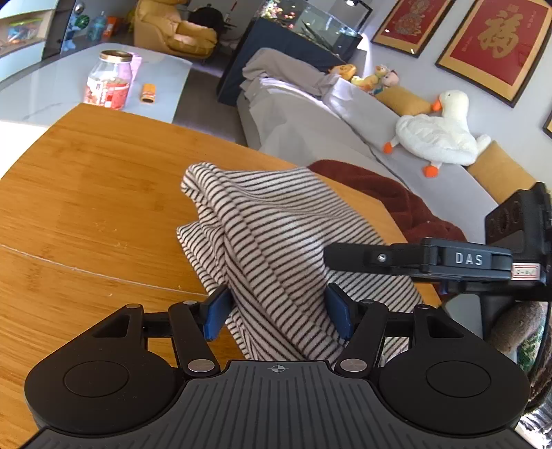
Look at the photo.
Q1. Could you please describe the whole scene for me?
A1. A black gripper is at a piece of dark-and-white striped fabric that lies bunched up on a wooden surface. Behind it are a seat with cushions and soft toys, including a white one with an orange beak, and a jar stands further back on the left. Framed pictures hang on the wall at the upper right.

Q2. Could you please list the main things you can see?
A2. Striped fabric, wooden table, jar, soft toys, cushions, framed pictures, black gripper

Q3. What's the depth to the jar at pixel (110, 81), in inches?
A3. 16.9 in

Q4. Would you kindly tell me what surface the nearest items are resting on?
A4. They are resting on a smooth, light brown wooden tabletop.

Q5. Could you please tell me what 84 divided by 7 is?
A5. It is 12.

